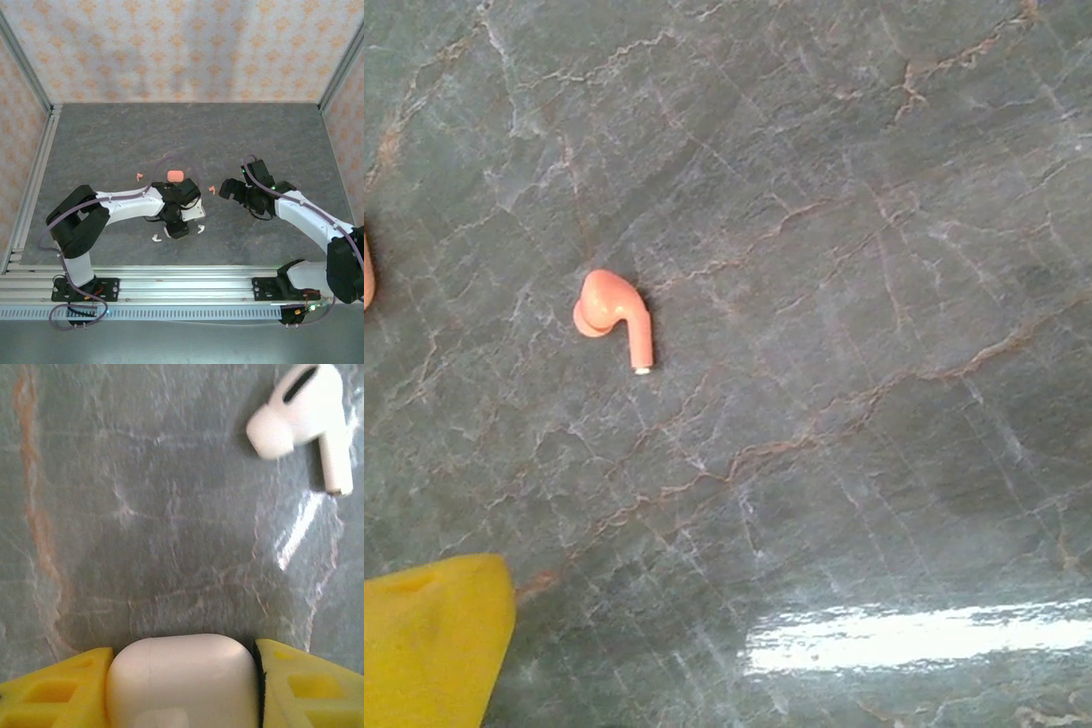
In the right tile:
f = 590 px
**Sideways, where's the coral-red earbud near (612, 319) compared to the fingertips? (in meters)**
About 0.058 meters to the left, I think.

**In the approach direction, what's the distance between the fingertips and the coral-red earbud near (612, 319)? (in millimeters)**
Estimated 93 millimeters.

